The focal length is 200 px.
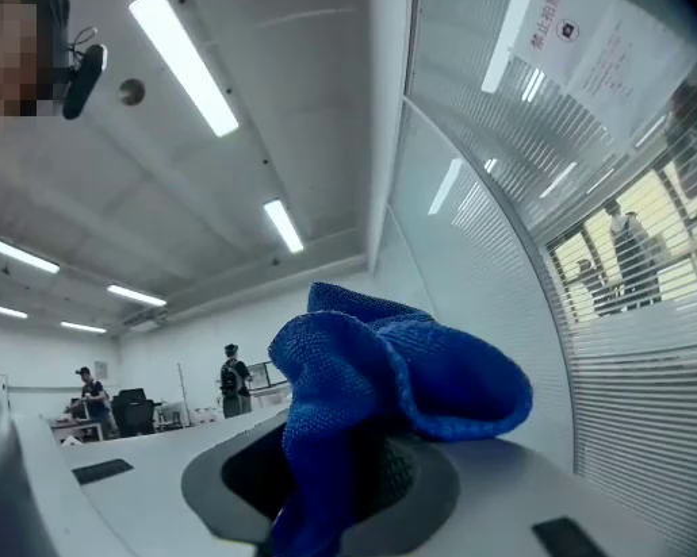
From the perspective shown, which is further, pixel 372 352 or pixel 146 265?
pixel 146 265

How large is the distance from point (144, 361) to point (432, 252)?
6.31 meters

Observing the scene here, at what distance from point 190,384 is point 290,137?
491.1 centimetres

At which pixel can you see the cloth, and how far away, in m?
(401, 373), 0.073 m

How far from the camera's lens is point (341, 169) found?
9.724 feet

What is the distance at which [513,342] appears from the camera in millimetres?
869

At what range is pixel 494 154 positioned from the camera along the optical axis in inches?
29.05

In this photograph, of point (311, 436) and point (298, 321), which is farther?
point (298, 321)

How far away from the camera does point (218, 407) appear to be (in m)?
3.12

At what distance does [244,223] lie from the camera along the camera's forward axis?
3.28m

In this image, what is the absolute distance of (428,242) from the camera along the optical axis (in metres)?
1.59

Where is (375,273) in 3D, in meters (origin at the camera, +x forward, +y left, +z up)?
(3.785, -0.498, 0.089)

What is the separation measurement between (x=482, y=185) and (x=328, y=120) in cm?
217.8

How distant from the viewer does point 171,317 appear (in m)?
3.54

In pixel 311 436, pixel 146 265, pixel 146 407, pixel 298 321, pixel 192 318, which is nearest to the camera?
pixel 311 436

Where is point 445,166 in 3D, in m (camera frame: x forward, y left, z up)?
(1.090, -0.566, 0.647)

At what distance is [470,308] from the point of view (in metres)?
1.23

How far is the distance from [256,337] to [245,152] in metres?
3.29
